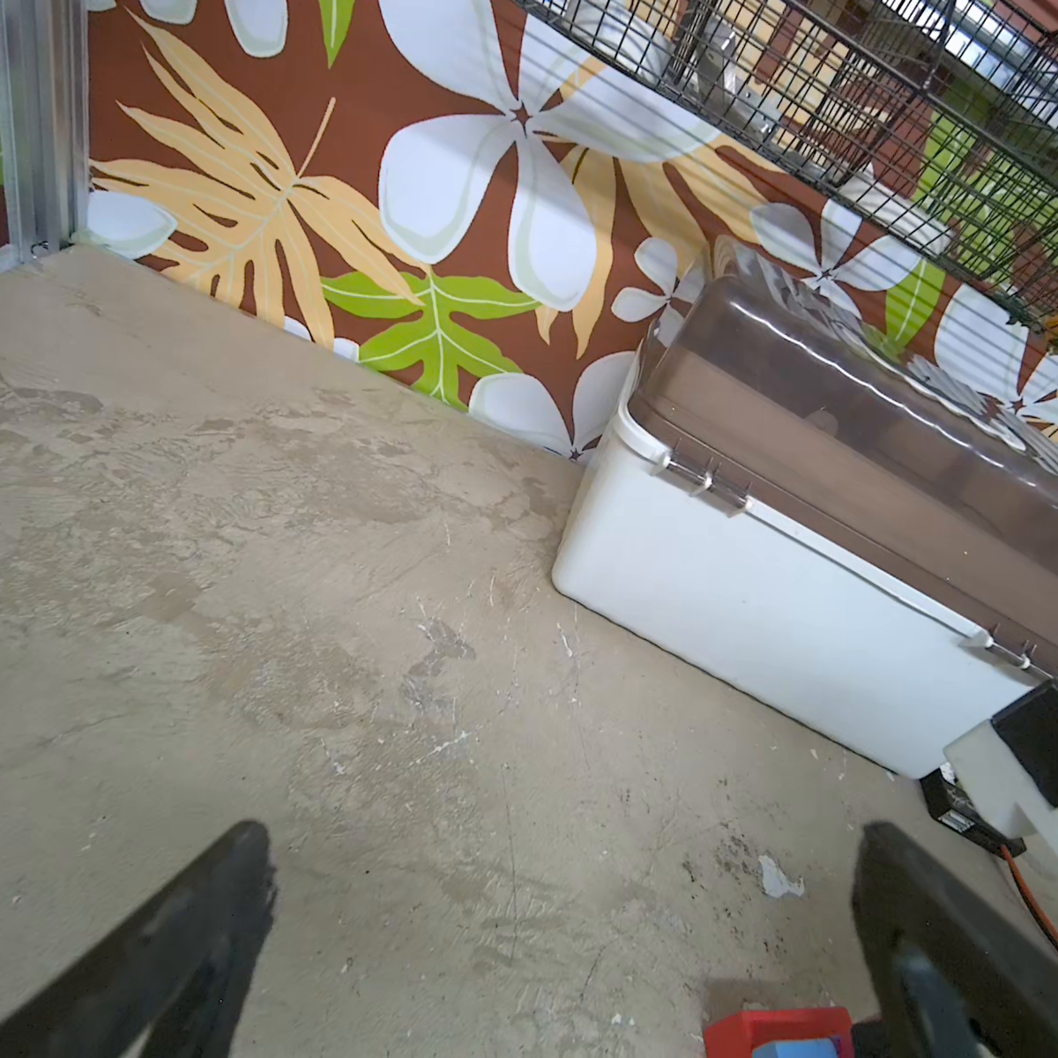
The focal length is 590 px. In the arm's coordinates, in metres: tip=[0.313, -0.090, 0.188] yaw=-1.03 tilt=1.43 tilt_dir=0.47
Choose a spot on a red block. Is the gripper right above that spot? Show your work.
Red block: at (746, 1023)
Spot straight below the gripper: below the image
Gap right in the image ≈ 0.154 m
Gap up in the image ≈ 0.037 m
Image right, in the arm's axes = (cos(yaw), sin(yaw)) = (cos(-1.03), sin(-1.03)) = (0.515, -0.857)
Image up, in the arm's axes = (-sin(yaw), cos(yaw)) = (0.857, 0.515)
Move = gap right × image right + gap up × image up = 0.154 × (0.515, -0.857) + 0.037 × (0.857, 0.515) = (0.111, -0.113) m
Target = tip + move = (0.313, -0.090) + (0.111, -0.113) = (0.424, -0.203) m
Distance to move = √(0.111² + (-0.113)²) = 0.158 m
Lined up (within 0.02 m)? 0.158 ≥ 0.02, so no
